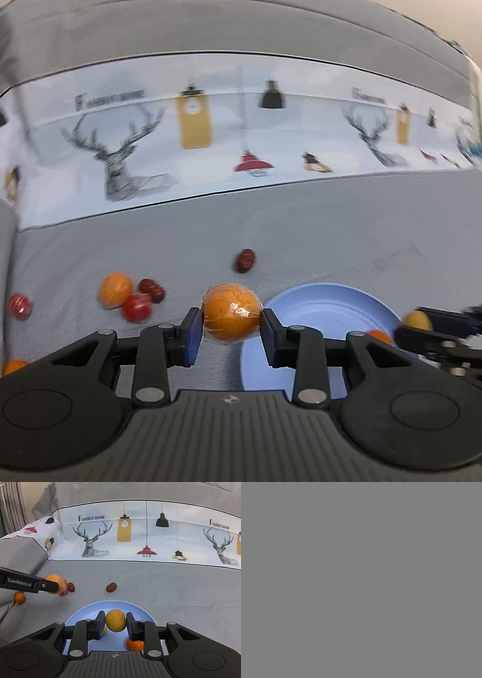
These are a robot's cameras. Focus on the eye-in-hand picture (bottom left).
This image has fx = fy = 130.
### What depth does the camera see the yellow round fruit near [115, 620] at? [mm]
Looks like 133 mm.

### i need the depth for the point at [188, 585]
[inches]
Estimated at 14.5 in.

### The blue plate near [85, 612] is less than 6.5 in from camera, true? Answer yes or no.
No.

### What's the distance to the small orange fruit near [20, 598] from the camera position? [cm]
The depth is 33.3 cm.

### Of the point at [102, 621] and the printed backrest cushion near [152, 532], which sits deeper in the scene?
The printed backrest cushion near [152, 532] is further away.

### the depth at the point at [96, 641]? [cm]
Roughly 25.2 cm.

